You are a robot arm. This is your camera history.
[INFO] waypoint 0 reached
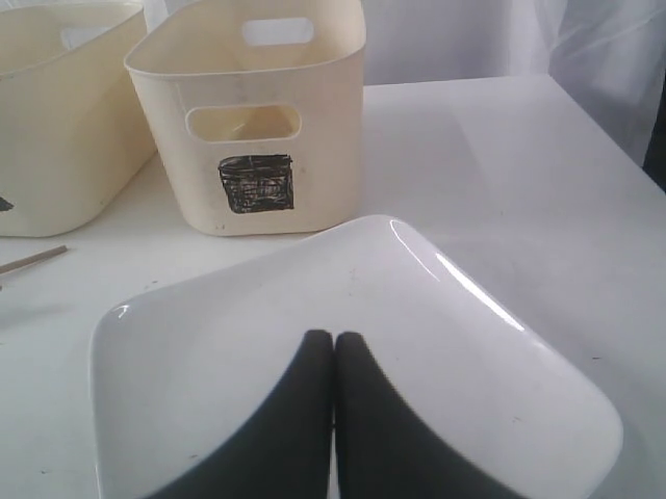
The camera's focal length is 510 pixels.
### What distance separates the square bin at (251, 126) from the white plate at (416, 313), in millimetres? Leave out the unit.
328

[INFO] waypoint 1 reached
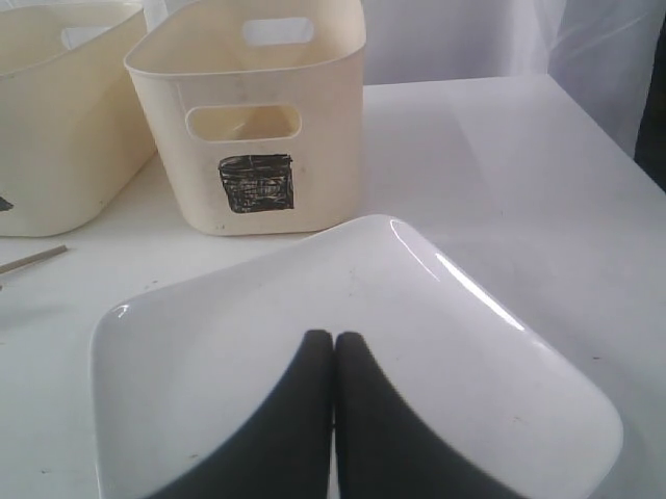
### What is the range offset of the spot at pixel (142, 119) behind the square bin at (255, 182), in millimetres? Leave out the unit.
123

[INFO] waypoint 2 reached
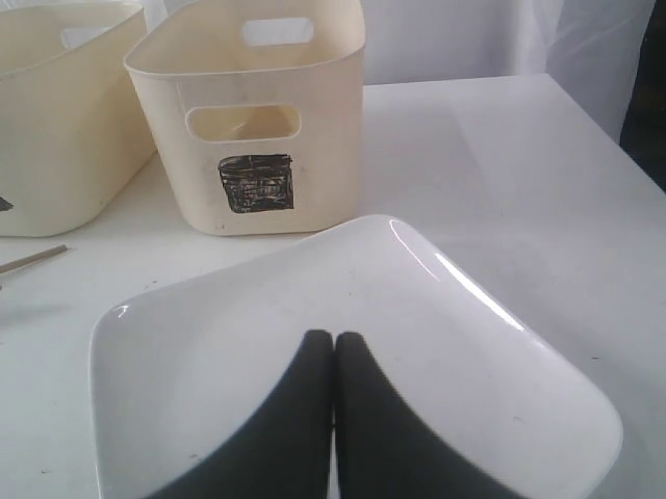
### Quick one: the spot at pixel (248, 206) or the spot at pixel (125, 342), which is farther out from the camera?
spot at pixel (248, 206)

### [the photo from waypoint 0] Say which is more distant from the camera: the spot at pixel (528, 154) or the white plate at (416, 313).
spot at pixel (528, 154)

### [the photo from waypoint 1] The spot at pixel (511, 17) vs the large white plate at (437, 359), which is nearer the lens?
large white plate at (437, 359)

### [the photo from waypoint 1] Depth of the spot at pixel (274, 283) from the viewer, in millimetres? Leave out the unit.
370

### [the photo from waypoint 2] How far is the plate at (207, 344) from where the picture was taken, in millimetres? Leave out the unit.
331

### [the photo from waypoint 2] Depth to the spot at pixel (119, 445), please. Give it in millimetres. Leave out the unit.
275

